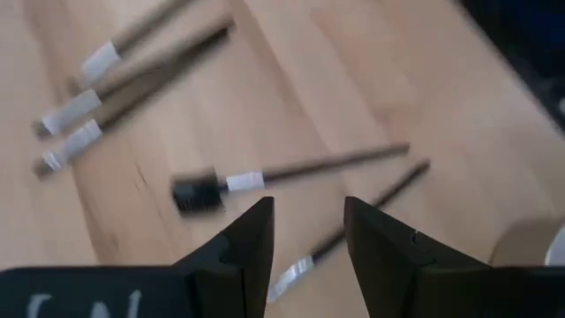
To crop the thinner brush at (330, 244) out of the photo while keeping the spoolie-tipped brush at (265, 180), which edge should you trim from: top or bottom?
bottom

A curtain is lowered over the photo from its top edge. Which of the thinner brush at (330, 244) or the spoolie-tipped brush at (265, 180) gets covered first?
the spoolie-tipped brush

